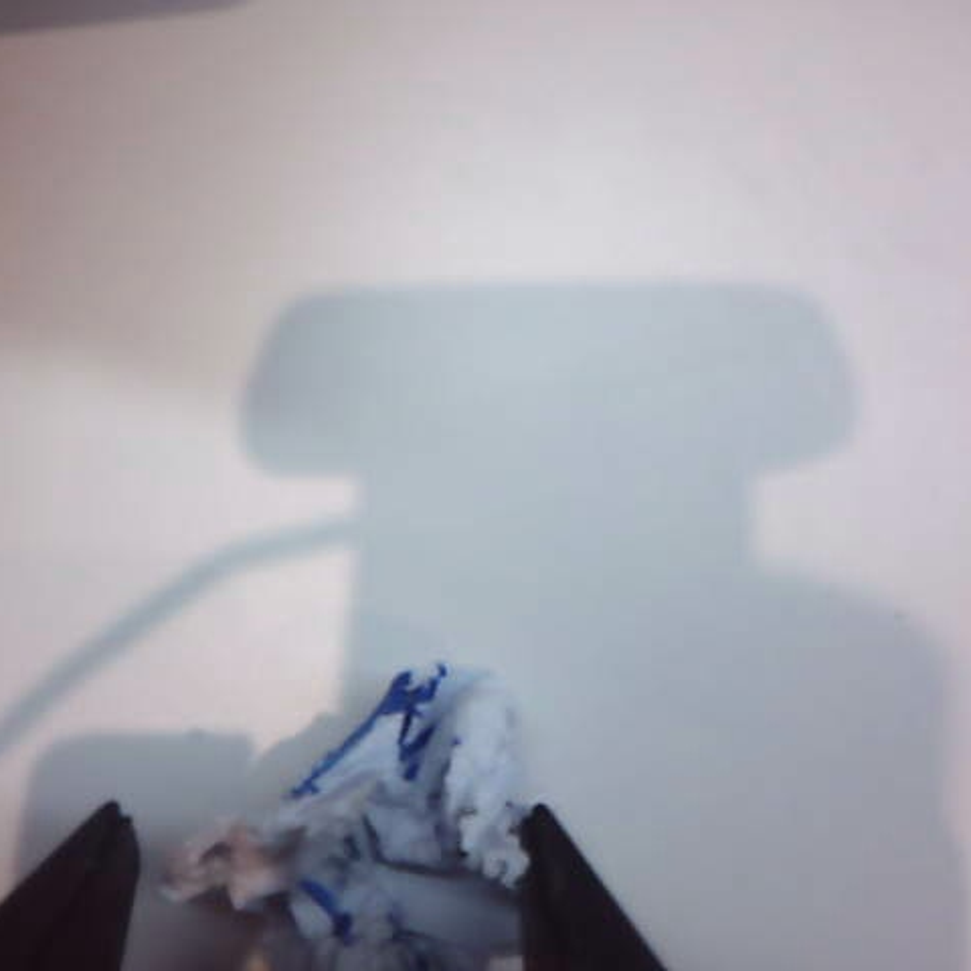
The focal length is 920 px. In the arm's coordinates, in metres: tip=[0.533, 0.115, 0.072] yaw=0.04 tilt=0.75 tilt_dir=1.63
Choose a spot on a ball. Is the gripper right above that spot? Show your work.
Ball: pixel (391, 828)
Spot straight below the gripper: (348, 817)
Error right in the image ≈ 0.005 m
Error up in the image ≈ -0.001 m
Image right, in the arm's axes = (cos(yaw), sin(yaw)) = (cos(0.04), sin(0.04)) = (0.999, 0.040)
Image up, in the arm's axes = (-sin(yaw), cos(yaw)) = (-0.040, 0.999)
Move = error right × image right + error up × image up = 0.005 × (0.999, 0.040) + (-0.001) × (-0.040, 0.999) = (0.005, -0.001) m
New position = tip + move = (0.533, 0.115) + (0.005, -0.001) = (0.538, 0.114) m
Length of the move = √(0.005² + (-0.001)²) = 0.005 m
Lined up (within 0.02 m)? 0.005 < 0.02, so yes
